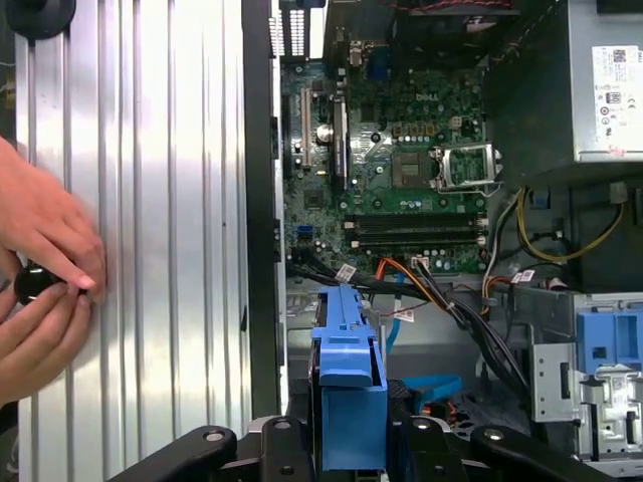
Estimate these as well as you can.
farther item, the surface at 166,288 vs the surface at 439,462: the surface at 166,288
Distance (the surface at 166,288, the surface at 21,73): 0.299 m
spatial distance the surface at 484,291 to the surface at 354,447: 0.356 m
